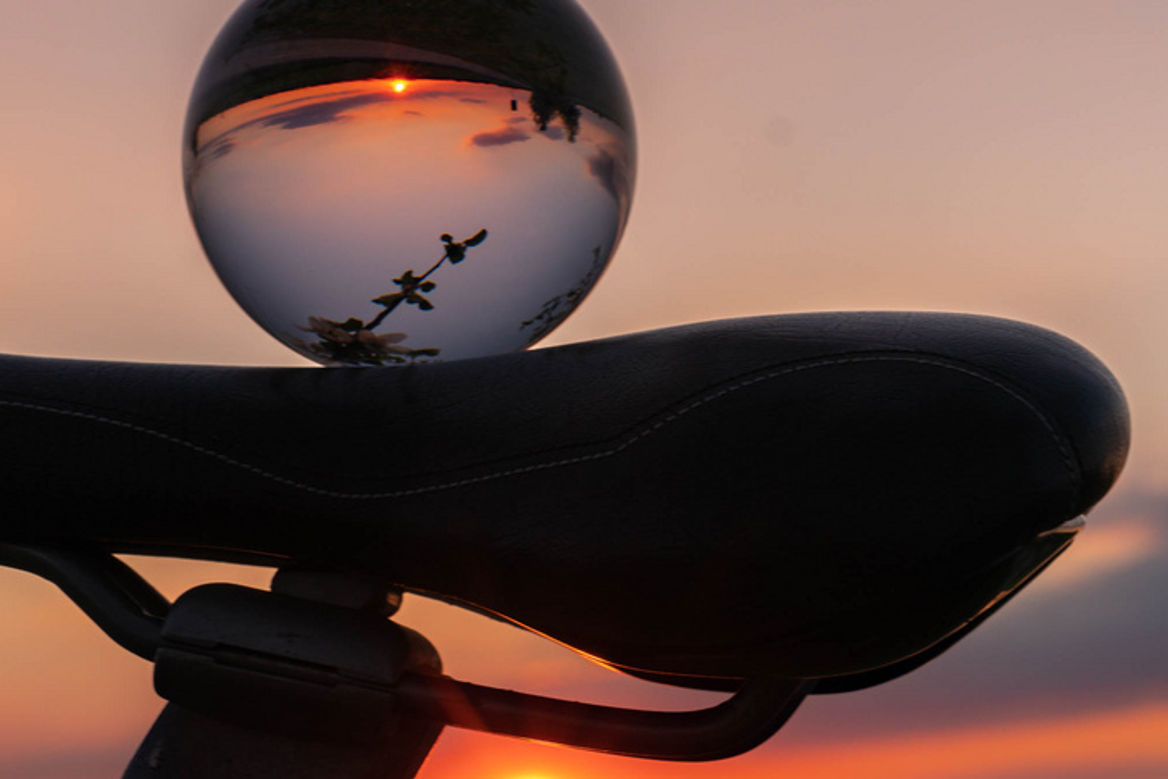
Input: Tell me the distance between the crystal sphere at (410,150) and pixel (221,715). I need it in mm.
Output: about 102 millimeters
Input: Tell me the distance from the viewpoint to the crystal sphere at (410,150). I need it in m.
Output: about 0.345 meters
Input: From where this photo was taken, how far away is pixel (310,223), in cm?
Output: about 35.1 centimeters
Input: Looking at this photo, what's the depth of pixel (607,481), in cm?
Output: about 32.7 centimeters
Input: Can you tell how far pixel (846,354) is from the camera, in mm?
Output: about 324 millimeters
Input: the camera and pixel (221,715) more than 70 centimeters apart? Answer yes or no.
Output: no
